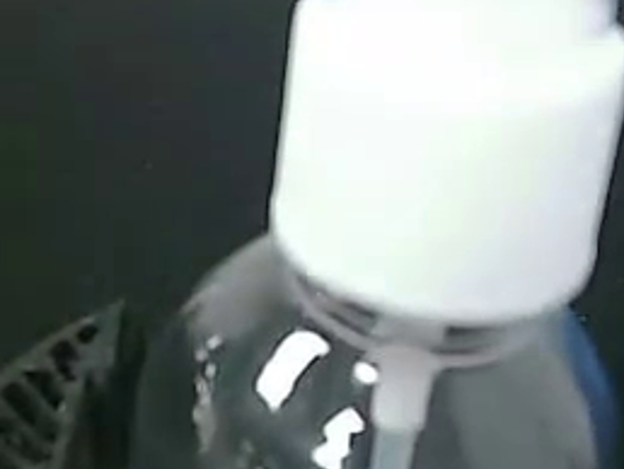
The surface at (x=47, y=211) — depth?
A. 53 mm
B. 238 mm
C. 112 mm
B
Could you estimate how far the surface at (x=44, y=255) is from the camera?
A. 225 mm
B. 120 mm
A
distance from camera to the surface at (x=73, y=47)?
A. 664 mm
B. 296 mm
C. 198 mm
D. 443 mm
B
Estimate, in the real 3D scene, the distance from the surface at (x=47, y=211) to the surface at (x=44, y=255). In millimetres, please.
16 mm
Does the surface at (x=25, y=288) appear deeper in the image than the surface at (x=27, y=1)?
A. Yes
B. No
B
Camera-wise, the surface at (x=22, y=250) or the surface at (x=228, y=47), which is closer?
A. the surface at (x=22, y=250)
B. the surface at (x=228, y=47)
A
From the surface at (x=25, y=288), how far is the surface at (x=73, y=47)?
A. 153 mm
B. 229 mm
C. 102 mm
C
